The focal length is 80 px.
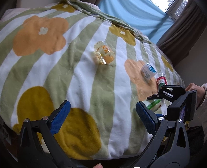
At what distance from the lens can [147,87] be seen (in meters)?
0.343

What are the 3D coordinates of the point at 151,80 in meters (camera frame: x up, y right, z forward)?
(-0.008, 0.266, 0.388)

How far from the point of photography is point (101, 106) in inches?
7.93

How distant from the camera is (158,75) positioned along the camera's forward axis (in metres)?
0.391

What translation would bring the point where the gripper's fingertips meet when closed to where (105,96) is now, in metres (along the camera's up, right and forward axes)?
(-0.013, 0.006, 0.093)

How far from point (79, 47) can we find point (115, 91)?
215mm

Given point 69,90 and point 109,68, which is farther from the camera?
point 109,68

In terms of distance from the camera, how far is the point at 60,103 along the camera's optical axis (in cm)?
16.4

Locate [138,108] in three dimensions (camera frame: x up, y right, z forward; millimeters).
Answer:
(-41, 50, 102)

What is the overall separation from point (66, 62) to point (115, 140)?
28.0cm

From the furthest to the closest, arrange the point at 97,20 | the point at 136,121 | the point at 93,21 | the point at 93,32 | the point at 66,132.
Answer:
the point at 97,20 → the point at 93,21 → the point at 93,32 → the point at 136,121 → the point at 66,132

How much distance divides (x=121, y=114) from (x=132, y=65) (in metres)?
0.258

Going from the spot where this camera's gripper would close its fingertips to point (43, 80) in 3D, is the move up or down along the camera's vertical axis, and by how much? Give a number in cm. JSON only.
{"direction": "up", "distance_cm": 3.1}

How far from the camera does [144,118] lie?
3.19 inches

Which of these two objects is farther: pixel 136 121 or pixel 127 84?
pixel 127 84

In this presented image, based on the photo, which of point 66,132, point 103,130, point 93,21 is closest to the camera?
point 66,132

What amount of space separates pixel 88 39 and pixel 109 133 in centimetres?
38.6

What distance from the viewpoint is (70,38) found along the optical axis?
0.297 m

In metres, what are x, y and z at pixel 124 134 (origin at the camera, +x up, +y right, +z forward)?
(-0.163, 0.062, 0.188)

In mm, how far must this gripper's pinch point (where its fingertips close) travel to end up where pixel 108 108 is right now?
90

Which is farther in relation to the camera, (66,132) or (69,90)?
(69,90)

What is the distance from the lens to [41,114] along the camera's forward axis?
0.126m

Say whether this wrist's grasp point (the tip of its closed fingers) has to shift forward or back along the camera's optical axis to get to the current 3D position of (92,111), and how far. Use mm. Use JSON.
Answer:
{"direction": "forward", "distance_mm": 52}

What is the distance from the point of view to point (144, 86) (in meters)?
0.338

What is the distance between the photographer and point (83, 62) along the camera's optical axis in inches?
10.47

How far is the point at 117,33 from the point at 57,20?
41.5 cm

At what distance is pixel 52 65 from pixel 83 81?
10.6cm
